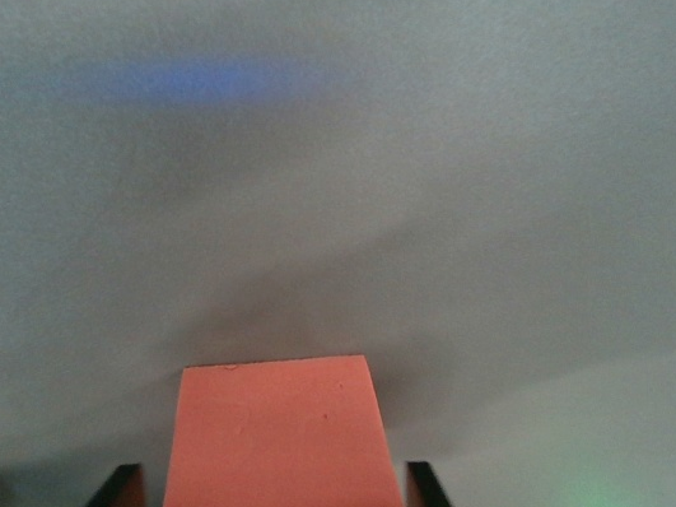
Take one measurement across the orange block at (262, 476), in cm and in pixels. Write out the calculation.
True span ≈ 5.8 cm
Edges: (168, 476), (395, 476)
Span in pixels = 395 - 168 = 227 px
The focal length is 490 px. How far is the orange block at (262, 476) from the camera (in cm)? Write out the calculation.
Distance = focal length * true span / span in pixels = 490 * 5.8 / 227 = 12.5 cm
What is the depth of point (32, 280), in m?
0.14
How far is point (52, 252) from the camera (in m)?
0.13
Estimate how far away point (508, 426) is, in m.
0.19
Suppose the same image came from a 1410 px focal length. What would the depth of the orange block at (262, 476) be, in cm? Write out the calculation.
Distance = focal length * true span / span in pixels = 1410 * 5.8 / 227 = 36.0 cm
